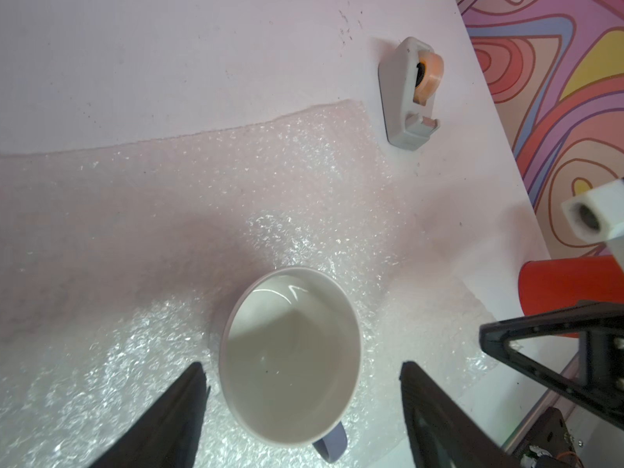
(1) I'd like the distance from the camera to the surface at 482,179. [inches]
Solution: Approximately 16.2in.
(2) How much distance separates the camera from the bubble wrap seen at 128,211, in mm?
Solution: Approximately 187mm.
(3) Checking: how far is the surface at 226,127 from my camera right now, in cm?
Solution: Approximately 23.3cm.
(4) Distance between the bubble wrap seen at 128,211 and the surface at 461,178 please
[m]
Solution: Approximately 0.406m.
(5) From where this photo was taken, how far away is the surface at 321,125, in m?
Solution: Approximately 0.285m.
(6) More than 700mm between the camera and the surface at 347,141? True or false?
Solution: False.
